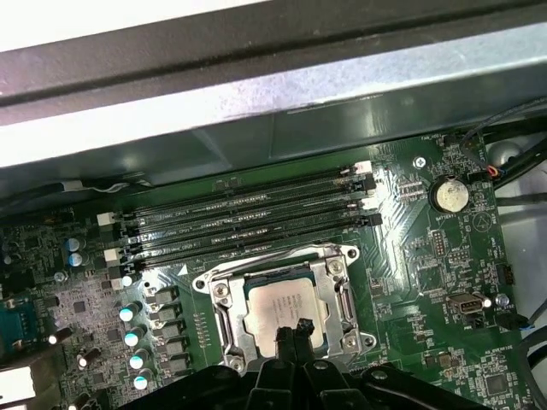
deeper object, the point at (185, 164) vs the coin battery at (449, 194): coin battery at (449, 194)
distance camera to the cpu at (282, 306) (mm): 201
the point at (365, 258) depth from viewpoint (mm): 211
